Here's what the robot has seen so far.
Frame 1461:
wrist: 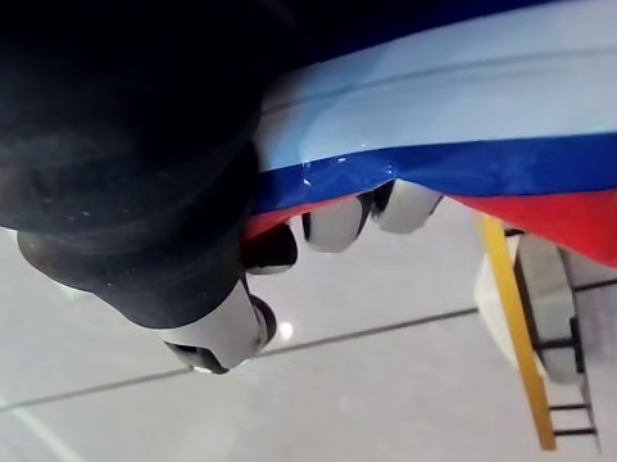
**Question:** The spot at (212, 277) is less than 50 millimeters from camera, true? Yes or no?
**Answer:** no

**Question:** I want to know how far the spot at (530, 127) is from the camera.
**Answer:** roughly 58 millimeters

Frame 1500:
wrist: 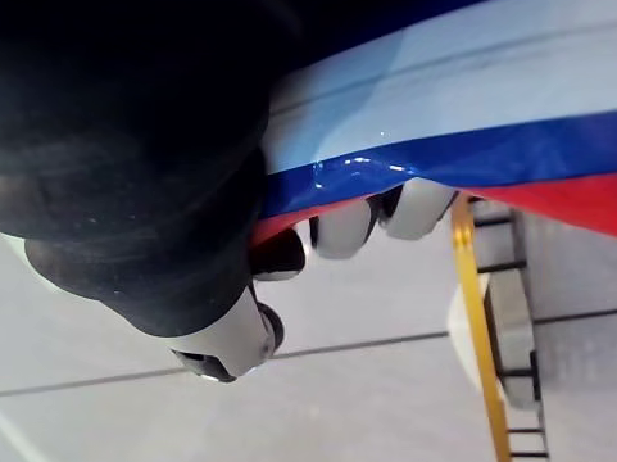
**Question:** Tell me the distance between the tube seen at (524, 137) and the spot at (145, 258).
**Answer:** roughly 61 millimeters

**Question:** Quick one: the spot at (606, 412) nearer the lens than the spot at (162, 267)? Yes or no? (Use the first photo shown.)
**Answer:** no

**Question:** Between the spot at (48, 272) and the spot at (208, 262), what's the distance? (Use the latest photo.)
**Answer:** roughly 29 millimeters

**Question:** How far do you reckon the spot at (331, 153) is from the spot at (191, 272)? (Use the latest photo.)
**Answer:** roughly 32 millimeters

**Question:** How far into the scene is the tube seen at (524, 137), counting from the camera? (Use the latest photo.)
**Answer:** roughly 58 millimeters

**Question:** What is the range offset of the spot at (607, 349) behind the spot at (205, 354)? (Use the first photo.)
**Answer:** roughly 321 millimeters

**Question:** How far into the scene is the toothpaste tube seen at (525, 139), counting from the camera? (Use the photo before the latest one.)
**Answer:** roughly 59 millimeters

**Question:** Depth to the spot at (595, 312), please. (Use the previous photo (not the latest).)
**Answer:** roughly 403 millimeters

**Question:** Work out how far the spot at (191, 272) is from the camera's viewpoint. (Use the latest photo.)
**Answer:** roughly 68 millimeters

